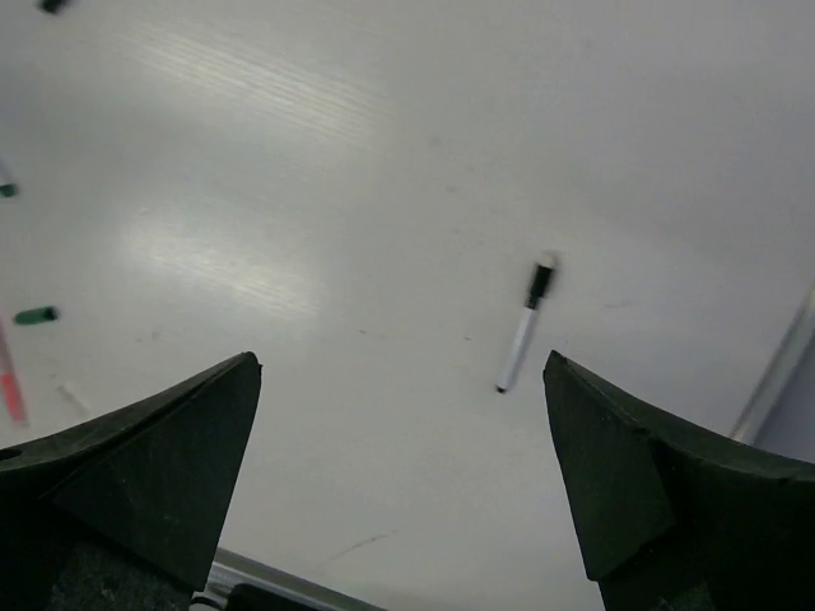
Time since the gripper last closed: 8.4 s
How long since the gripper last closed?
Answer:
The gripper last closed 8.4 s ago.
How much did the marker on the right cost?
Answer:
Can't tell from the photo.
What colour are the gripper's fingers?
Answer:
The gripper's fingers are black.
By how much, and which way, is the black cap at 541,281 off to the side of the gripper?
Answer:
right: 95 millimetres
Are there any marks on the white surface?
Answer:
Yes, it has a few small dark specks and faint scuffs.
